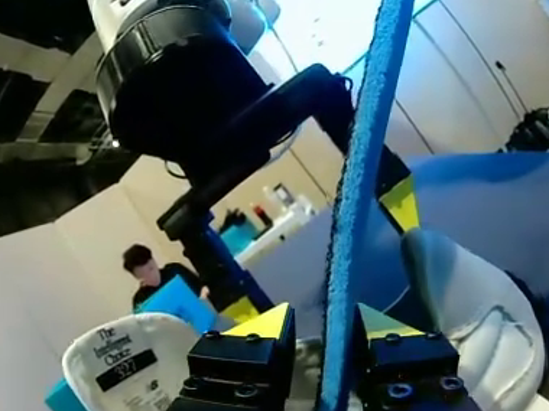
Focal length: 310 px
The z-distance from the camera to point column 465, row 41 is 169 cm.
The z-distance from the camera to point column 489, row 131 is 179 cm.
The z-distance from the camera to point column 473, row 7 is 158 cm.
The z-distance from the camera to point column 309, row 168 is 220 cm.
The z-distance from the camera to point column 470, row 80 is 177 cm.
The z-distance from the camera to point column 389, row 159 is 14 cm.
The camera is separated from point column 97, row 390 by 11 cm.
